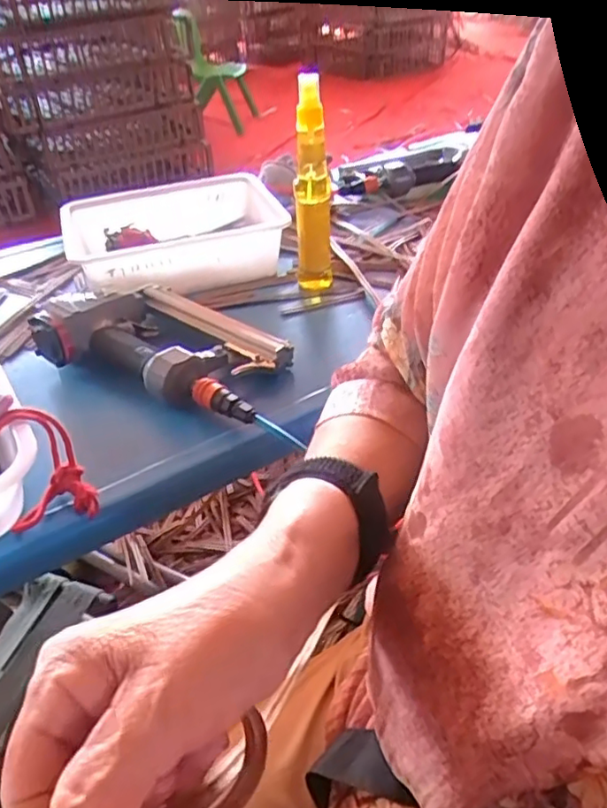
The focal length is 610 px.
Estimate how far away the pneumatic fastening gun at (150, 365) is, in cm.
61.5
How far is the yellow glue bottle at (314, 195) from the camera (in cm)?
71.8
